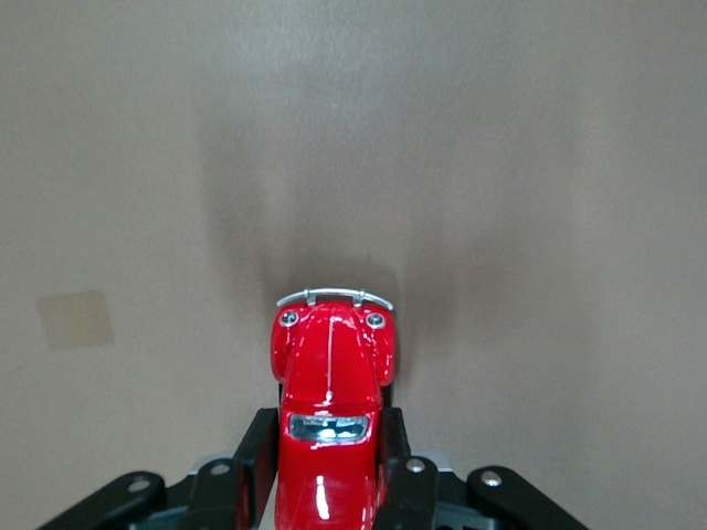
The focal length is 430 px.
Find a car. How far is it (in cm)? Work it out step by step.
Pixel: (333, 341)
Edges: (280, 409), (381, 409)
Apparent span = 381 - 280 = 101 px
True span ≈ 3.2 cm
Depth = focal length * true span / apparent span = 430 * 3.2 / 101 = 13.6 cm
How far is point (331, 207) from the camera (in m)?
0.158
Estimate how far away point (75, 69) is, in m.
0.154
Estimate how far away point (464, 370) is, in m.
0.166
